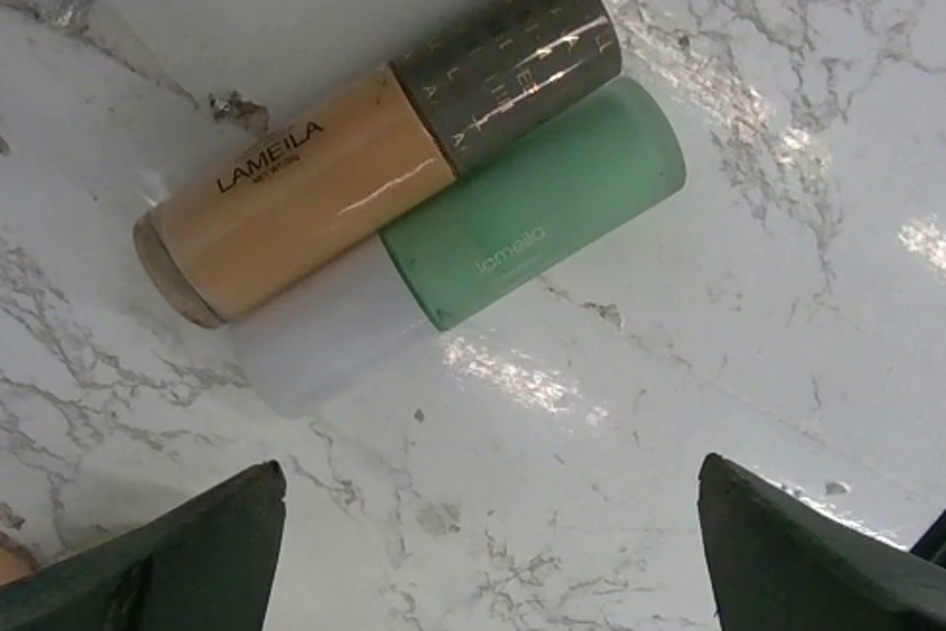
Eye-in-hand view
Question: With the photo rotated by two full turns, is the mint-green tube to the right or left of the marble?
Answer: left

Question: In a NumPy image array indexed as img[row, col] with row 0 at the top, is the row index of the mint-green tube larger than that of the marble?
Answer: no

Question: From the viewpoint of someone standing in front of the camera but facing toward the lens, on which side, left or right, does the marble sit relative to the mint-green tube?
Answer: left

